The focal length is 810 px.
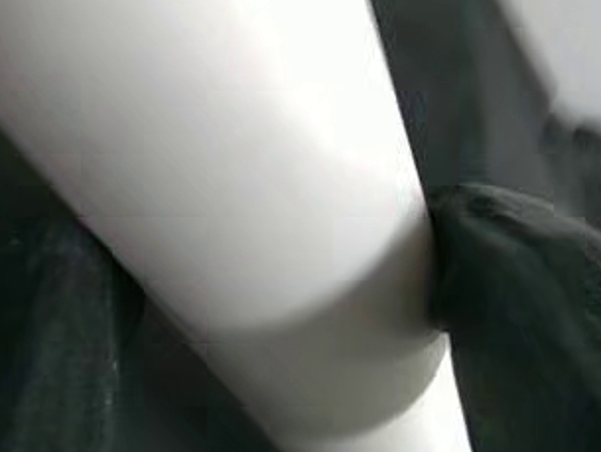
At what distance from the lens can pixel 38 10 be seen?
57 mm

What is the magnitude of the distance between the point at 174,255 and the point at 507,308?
30 millimetres

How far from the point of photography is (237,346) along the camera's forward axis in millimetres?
86

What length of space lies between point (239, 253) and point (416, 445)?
0.04m

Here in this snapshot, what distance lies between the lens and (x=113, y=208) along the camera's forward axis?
7.1cm

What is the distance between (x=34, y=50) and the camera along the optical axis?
0.06m

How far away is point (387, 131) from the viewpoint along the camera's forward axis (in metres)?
0.08

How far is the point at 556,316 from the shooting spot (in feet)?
0.23

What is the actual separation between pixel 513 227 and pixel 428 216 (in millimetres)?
12

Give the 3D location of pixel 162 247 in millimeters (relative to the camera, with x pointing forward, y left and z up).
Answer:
(74, 13, -2)

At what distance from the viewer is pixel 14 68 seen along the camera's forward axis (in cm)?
6.0

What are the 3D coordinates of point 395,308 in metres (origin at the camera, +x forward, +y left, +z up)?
(0.088, -0.010, -0.009)

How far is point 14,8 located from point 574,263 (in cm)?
5.1

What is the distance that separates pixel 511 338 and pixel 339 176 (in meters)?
0.02

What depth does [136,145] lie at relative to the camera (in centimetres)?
6.6

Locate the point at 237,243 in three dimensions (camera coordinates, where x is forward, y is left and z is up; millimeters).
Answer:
(75, 6, -2)

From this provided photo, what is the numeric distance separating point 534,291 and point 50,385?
0.04m

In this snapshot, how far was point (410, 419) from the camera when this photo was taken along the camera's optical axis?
100 mm
